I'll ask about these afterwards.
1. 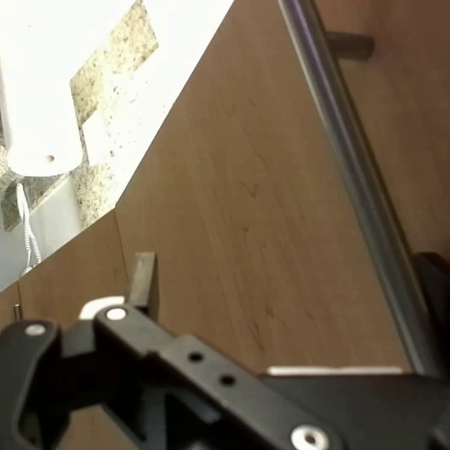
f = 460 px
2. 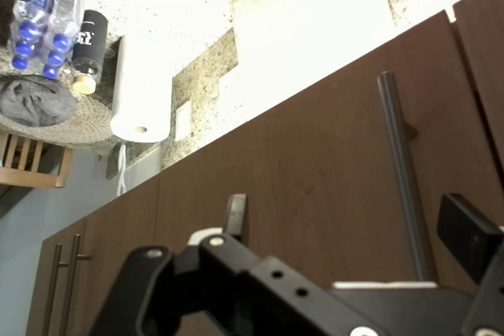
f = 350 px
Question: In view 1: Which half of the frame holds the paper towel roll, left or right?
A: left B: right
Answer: A

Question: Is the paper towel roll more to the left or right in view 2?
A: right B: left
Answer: B

